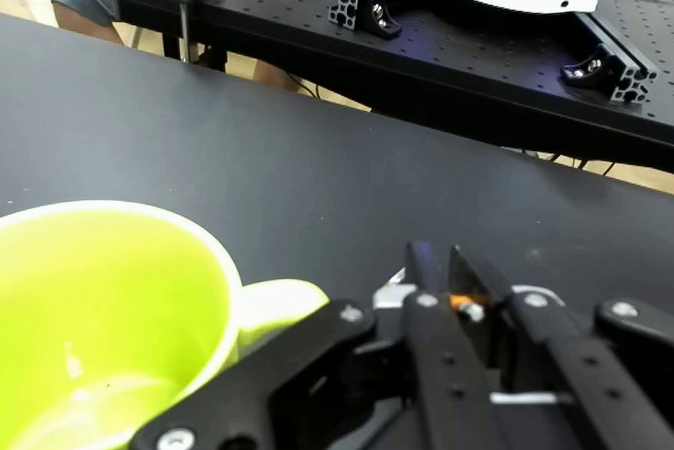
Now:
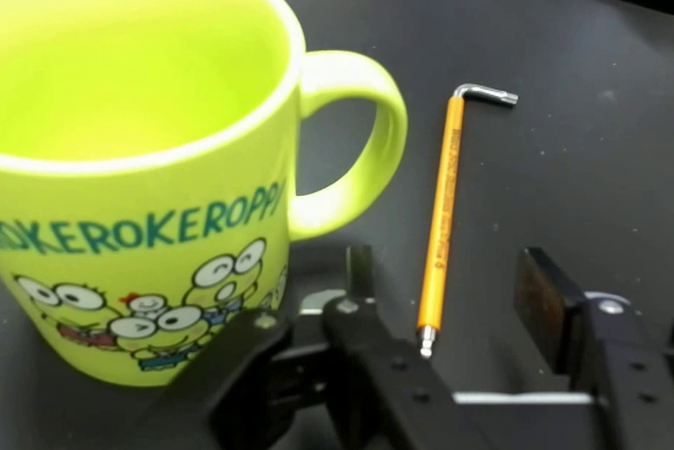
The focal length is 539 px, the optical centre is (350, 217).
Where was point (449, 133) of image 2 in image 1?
hidden
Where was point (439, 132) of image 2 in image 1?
hidden
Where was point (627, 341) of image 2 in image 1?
on the gripper
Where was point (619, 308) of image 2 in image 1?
on the gripper
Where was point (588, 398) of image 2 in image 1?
on the gripper
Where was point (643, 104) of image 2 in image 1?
[565, 260]
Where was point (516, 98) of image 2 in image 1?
hidden
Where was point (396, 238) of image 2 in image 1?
hidden
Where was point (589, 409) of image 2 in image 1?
on the gripper
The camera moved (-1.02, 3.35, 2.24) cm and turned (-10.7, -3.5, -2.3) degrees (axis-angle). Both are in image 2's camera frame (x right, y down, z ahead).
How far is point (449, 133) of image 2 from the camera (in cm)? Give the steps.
Match in image 1: hidden, so can't triangulate
Depth ~ 25.2 cm
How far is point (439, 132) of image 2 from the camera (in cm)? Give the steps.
Match in image 1: hidden, so can't triangulate
Depth ~ 26.0 cm
